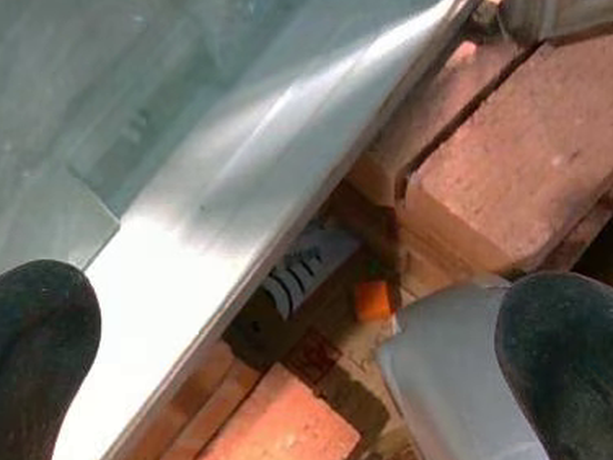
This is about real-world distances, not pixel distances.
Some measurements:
### Length of the straight line joining point <304, 20> and point <411, 258>? Reply in plain English.
Close to 21.5 centimetres.

### Measured from the camera, is point <530, 190> farther than point <80, 128>?
Yes

### Camera-to-point <411, 258> range? Reply in plain English.
Close to 54.6 centimetres.

### Order point <191, 437> and point <242, 178> by distance to the camera: which is closest? Reply in plain English.
I'd say point <242, 178>.

### Estimate the camera's range to point <494, 90>. Reply in plain English.
Point <494, 90> sits about 45.1 centimetres away.

### How far is point <191, 437> from point <494, 90>? Reply in plain English.
They're about 32.2 centimetres apart.

### how far apart point <80, 128> and point <242, 178>
Reply in plain English.
approx 9.6 centimetres

### Is it more than 66 centimetres from the camera to point <304, 20>?
No

